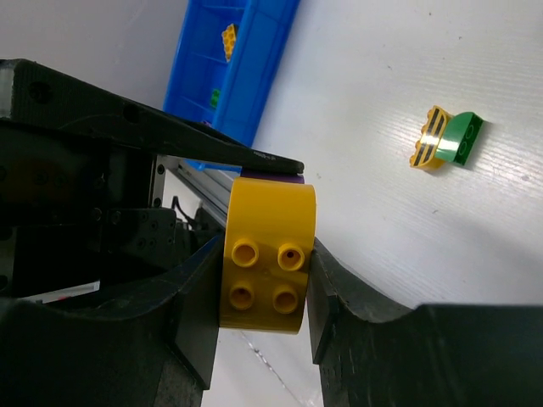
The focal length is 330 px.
Find the distance between point (148, 86) and point (26, 72). Use meters. Answer: 0.645
What's the range from the camera to point (326, 210) (meters)? Answer: 0.448
What distance is point (469, 41) from the camera at (meters)? Answer: 0.328
